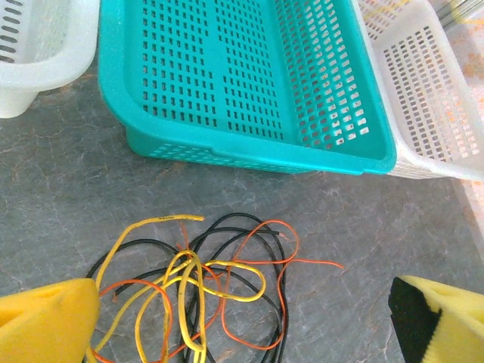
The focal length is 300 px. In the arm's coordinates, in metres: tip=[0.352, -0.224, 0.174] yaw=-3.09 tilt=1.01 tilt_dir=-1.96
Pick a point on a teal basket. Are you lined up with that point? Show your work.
Teal basket: at (262, 85)
Spot straight below the gripper: (123, 304)
Error right in the image ≈ 0.127 m
Error up in the image ≈ 0.255 m
Image right, in the arm's axes = (cos(yaw), sin(yaw)) = (cos(-3.09), sin(-3.09)) = (-0.999, -0.052)
Image up, in the arm's axes = (-sin(yaw), cos(yaw)) = (0.052, -0.999)
Move = error right · image right + error up · image up = 0.127 · (-0.999, -0.052) + 0.255 · (0.052, -0.999) = (-0.114, -0.261) m
New position = tip + move = (0.352, -0.224) + (-0.114, -0.261) = (0.238, -0.485) m
Length of the move = √((-0.114)² + (-0.261)²) = 0.285 m
Lined up (within 0.02 m)? 0.285 ≥ 0.02, so no
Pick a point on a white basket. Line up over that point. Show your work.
White basket: at (63, 49)
Spot straight below the gripper: (123, 304)
Error right in the image ≈ -0.070 m
Error up in the image ≈ 0.115 m
Image right, in the arm's axes = (cos(yaw), sin(yaw)) = (cos(-3.09), sin(-3.09)) = (-0.999, -0.052)
Image up, in the arm's axes = (-sin(yaw), cos(yaw)) = (0.052, -0.999)
Move = error right · image right + error up · image up = -0.070 · (-0.999, -0.052) + 0.115 · (0.052, -0.999) = (0.076, -0.111) m
New position = tip + move = (0.352, -0.224) + (0.076, -0.111) = (0.428, -0.335) m
Length of the move = √(0.076² + (-0.111)²) = 0.135 m
Lined up before moving (within 0.02 m)? 0.135 ≥ 0.02, so no
